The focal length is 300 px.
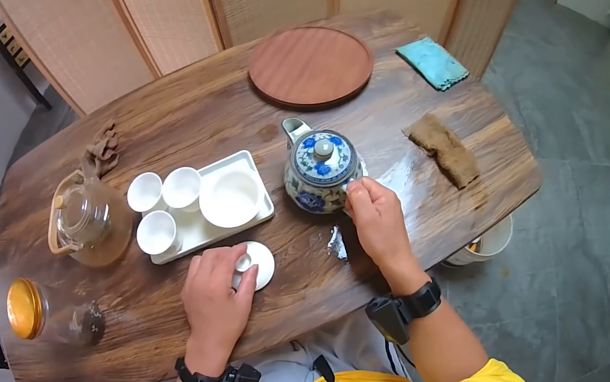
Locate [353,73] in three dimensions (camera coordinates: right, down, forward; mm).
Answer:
(91, -221, 533)

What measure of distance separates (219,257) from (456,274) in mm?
1092

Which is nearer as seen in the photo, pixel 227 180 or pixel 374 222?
pixel 374 222

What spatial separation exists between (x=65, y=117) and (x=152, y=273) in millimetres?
1996

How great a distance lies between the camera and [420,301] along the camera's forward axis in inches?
12.74

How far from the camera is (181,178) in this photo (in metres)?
0.417

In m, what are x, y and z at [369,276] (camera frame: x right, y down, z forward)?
(0.089, 0.120, 0.402)

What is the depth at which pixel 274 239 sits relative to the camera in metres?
0.434

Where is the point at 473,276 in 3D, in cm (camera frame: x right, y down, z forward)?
(69.5, 36.2, 107.8)

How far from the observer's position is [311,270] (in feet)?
1.356

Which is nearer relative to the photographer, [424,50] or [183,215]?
[183,215]

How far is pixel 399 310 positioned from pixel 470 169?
10.58 inches

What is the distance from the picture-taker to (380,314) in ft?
1.081

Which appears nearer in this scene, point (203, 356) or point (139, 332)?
point (203, 356)

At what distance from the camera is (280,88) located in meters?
0.531

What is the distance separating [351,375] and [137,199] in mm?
465

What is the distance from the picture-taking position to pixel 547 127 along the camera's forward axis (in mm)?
1347

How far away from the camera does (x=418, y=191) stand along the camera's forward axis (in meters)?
0.452

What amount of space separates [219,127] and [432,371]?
52.1 centimetres

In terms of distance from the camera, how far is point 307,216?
44.2 cm

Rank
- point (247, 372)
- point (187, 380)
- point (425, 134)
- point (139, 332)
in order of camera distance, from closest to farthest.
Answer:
point (187, 380) → point (247, 372) → point (139, 332) → point (425, 134)

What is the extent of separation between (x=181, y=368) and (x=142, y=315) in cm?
12.9

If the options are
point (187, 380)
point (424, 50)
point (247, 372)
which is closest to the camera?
point (187, 380)
